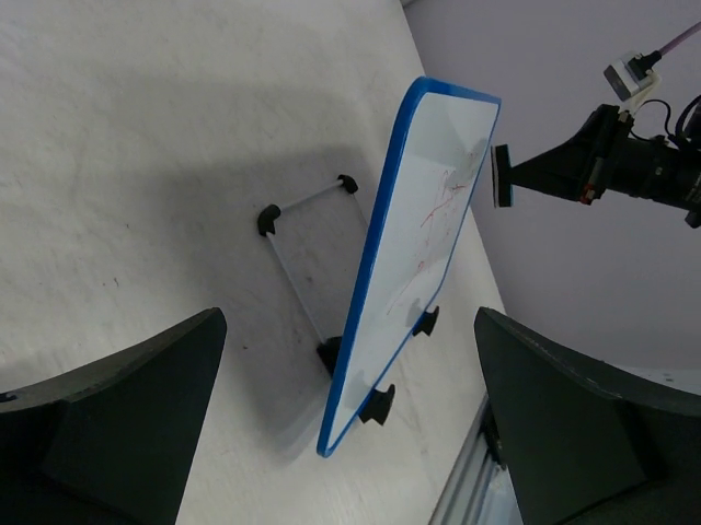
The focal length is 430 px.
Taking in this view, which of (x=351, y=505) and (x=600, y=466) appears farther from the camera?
(x=351, y=505)

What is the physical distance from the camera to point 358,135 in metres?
0.469

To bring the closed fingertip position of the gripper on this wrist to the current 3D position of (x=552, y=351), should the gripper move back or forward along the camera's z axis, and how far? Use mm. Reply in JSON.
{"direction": "back", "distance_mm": 48}

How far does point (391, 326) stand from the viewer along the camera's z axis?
0.965 feet

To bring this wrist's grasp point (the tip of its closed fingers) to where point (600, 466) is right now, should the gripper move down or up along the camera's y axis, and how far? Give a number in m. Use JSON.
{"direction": "down", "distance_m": 0.018}

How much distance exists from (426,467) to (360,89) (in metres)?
0.420

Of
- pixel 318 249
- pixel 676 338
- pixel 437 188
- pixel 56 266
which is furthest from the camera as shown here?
pixel 676 338

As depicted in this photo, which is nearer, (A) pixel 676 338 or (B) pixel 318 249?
(B) pixel 318 249

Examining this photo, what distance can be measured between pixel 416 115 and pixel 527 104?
2.532ft

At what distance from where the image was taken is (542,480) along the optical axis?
3.87 inches

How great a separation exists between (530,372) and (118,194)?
20.2cm

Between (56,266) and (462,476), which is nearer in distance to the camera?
(56,266)

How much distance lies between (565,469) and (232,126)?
28.5cm

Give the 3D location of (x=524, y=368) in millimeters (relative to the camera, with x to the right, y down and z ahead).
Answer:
(43, 25, 108)

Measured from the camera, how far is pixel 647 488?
6.4 centimetres

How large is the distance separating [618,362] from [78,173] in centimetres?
93.0

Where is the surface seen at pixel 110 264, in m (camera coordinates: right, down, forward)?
(-0.112, -0.002, 0.198)

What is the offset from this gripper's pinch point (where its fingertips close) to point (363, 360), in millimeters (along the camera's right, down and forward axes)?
(8, 35, 97)

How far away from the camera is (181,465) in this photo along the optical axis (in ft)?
0.375

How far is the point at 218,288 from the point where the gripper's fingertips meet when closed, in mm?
125

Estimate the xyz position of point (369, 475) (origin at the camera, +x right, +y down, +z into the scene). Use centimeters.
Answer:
(1.3, 15.4, 31.9)

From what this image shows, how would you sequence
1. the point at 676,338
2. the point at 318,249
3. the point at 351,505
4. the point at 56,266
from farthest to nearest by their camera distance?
1. the point at 676,338
2. the point at 318,249
3. the point at 351,505
4. the point at 56,266

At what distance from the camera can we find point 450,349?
536 mm

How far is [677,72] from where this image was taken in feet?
2.337

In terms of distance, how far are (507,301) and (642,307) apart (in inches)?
9.51

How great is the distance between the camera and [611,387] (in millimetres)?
80

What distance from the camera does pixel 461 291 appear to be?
2.121 ft
